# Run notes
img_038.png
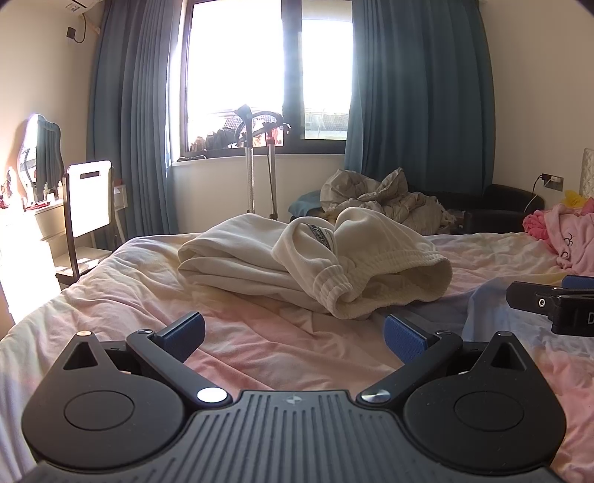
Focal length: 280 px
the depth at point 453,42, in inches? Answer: 55
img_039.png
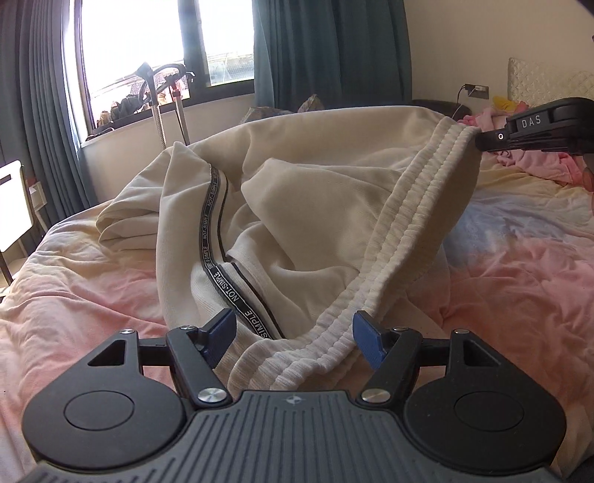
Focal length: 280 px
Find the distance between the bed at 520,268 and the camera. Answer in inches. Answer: 10
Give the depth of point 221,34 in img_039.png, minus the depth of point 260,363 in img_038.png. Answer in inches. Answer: 44
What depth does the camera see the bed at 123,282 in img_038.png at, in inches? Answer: 17
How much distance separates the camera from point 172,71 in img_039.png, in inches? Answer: 41
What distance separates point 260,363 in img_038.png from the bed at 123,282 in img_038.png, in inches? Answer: 12
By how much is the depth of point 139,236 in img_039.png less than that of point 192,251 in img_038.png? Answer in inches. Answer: 5
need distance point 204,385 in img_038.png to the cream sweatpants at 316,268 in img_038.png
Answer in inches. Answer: 11
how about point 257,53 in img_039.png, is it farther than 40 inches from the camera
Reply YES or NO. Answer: YES
